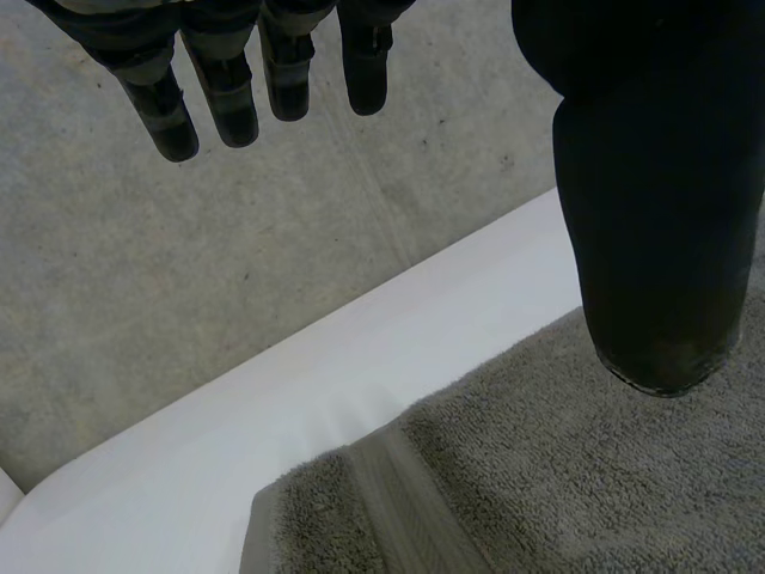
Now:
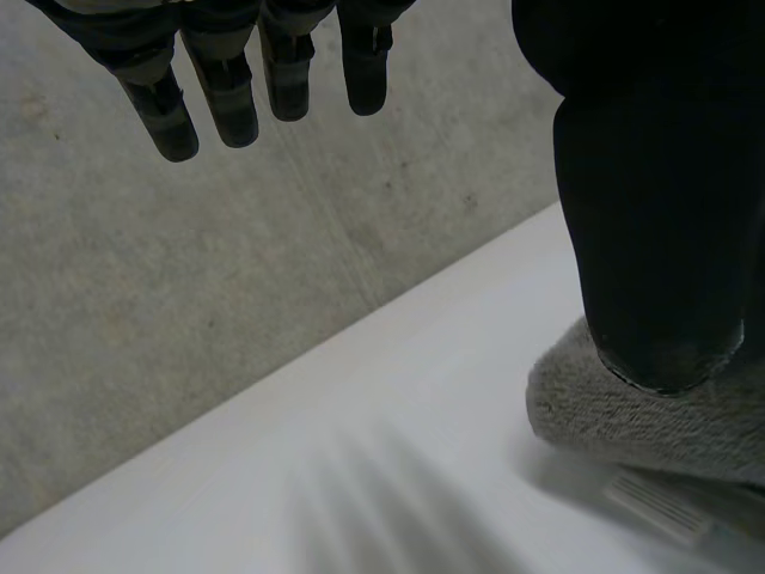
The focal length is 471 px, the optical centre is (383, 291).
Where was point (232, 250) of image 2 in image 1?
[268, 204]
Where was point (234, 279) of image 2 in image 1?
[270, 233]
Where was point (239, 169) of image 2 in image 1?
[276, 122]
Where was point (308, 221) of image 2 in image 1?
[344, 177]
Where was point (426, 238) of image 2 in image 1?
[460, 198]
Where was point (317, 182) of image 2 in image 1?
[353, 137]
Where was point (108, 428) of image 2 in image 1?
[147, 375]
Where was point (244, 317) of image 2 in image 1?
[278, 271]
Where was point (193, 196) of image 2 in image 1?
[230, 149]
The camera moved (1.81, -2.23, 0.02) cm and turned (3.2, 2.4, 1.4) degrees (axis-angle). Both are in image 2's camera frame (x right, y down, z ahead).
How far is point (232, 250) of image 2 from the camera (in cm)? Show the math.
Match in image 1: (268, 204)
Lens distortion: small
Corrected for the turn = (268, 204) rotated by (-3.2, -2.4, -1.4) degrees = (246, 233)
Shift in y = 233 - 250 = -17 px
Pixels from centre = 233 - 291 = -58 px
Depth = (focal length * move down - pixels from centre * move ahead) / shift = (471 * (-2.23) - (-58) * 0.02) / (-17) = (-1050.33 - (-1.16)) / (-17) = -1049.17 / (-17) = 61.7 cm
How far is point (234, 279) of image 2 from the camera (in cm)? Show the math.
Match in image 1: (270, 233)
Lens distortion: small
Corrected for the turn = (270, 233) rotated by (-3.2, -2.4, -1.4) degrees = (248, 262)
Shift in y = 262 - 279 = -17 px
Pixels from centre = 262 - 291 = -29 px
Depth = (focal length * move down - pixels from centre * move ahead) / shift = (471 * (-2.23) - (-29) * 0.02) / (-17) = (-1050.33 - (-0.58)) / (-17) = -1049.75 / (-17) = 61.8 cm
